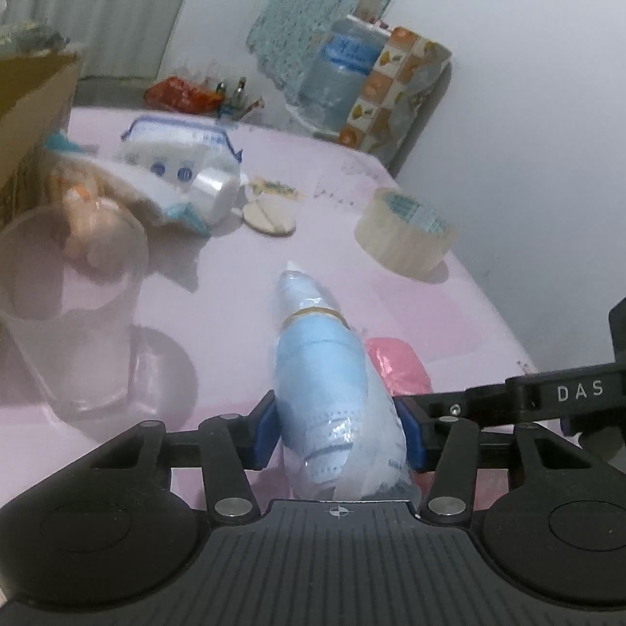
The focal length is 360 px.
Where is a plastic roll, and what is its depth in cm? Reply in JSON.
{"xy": [399, 231], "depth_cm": 33.4}
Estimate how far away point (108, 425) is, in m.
0.143
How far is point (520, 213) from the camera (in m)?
0.774
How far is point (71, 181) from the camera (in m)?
0.184
